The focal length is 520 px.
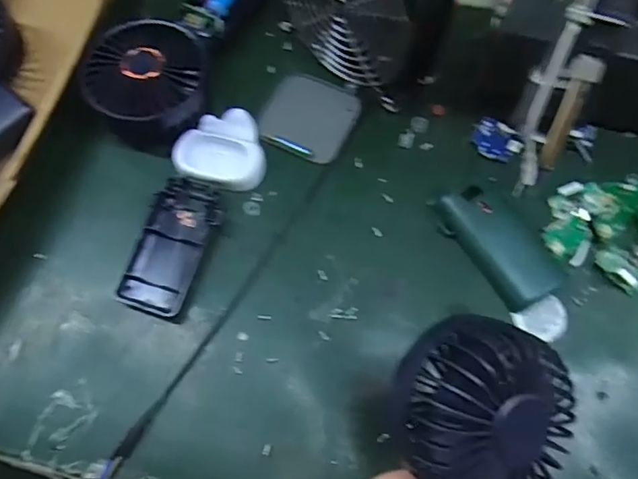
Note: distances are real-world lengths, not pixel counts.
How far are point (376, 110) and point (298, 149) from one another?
0.068m

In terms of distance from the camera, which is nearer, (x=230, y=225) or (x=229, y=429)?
(x=229, y=429)

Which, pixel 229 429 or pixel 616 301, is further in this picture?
pixel 616 301

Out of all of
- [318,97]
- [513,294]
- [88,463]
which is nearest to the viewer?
[88,463]

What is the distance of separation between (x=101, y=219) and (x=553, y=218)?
1.037 ft

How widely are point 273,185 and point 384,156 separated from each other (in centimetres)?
8.4

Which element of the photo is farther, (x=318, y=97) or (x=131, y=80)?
(x=318, y=97)

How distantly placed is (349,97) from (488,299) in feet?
0.588

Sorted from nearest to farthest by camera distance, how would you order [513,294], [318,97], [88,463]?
[88,463] < [513,294] < [318,97]

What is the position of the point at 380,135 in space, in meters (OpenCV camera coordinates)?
(0.045, -0.076, 0.390)

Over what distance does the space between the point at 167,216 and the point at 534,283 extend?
0.246 m

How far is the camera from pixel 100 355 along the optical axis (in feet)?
1.063

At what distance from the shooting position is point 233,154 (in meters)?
0.372

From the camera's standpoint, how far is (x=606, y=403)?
330mm

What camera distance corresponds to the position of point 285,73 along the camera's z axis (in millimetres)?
410

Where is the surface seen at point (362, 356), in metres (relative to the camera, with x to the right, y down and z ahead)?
(0.027, 0.074, 0.333)

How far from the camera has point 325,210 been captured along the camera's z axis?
1.211 ft

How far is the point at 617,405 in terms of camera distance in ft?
1.081

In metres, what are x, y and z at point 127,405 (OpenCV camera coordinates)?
(-0.118, 0.102, 0.315)

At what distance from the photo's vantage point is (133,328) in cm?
33.4

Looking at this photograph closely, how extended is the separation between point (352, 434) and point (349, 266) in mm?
106

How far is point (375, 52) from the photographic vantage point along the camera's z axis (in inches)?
14.38

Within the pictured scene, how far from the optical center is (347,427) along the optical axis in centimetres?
32.3
